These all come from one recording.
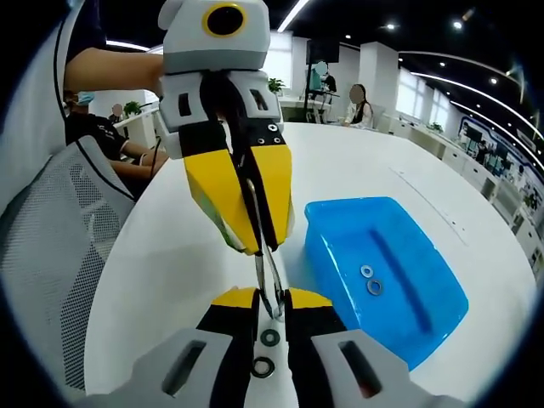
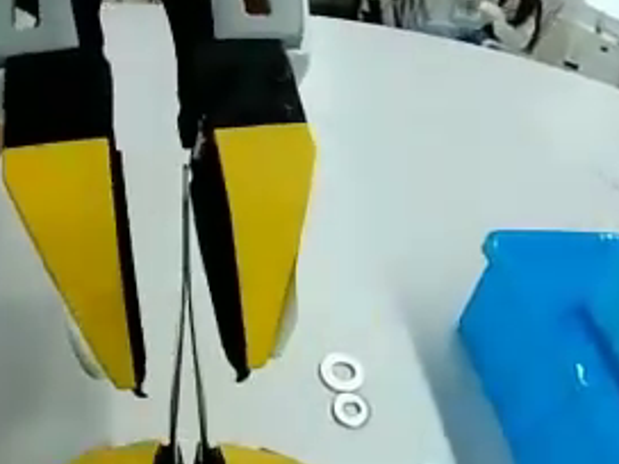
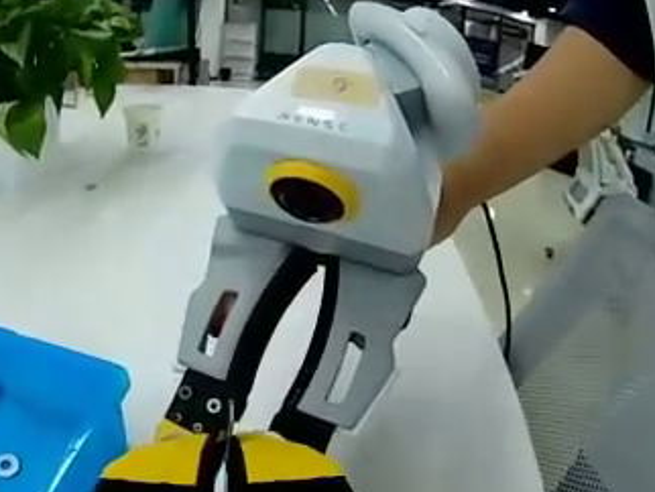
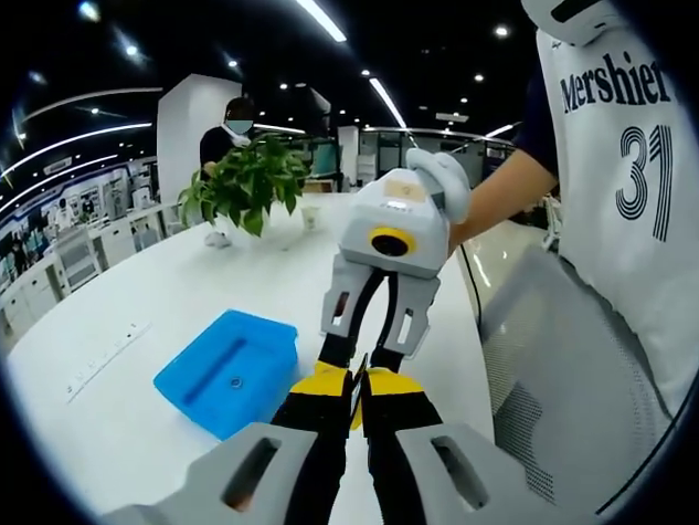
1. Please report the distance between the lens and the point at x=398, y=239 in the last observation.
12.8 centimeters.
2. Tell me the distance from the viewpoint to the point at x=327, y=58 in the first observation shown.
127.2 centimeters.
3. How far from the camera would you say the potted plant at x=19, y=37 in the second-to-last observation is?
33.9 centimeters.
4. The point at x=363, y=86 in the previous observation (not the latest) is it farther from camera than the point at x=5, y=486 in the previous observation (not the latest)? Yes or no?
No.
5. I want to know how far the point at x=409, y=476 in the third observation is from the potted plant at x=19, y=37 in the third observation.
53.7 centimeters.
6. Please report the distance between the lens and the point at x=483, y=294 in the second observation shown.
21.0 centimeters.
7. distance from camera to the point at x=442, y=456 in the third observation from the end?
17.2 centimeters.
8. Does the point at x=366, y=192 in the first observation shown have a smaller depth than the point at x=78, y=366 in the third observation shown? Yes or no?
No.
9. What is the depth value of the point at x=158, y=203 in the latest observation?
240.1 centimeters.
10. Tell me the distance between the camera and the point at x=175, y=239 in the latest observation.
83.3 centimeters.
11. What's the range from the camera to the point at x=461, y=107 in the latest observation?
392.1 centimeters.
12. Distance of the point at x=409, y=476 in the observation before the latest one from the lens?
21.8 centimeters.
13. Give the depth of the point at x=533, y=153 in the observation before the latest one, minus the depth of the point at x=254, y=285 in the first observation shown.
7.8 centimeters.
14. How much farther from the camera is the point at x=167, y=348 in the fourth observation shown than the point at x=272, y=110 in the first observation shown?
17.8 centimeters.
